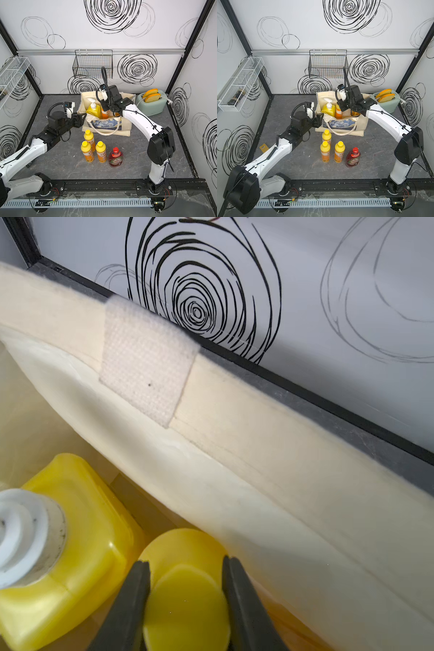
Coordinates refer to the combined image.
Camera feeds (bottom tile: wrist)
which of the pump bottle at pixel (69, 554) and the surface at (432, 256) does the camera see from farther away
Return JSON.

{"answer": "surface at (432, 256)"}

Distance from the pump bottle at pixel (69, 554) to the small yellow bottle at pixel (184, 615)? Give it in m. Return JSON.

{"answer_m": 0.064}

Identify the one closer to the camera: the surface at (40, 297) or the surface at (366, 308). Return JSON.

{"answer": "surface at (40, 297)"}

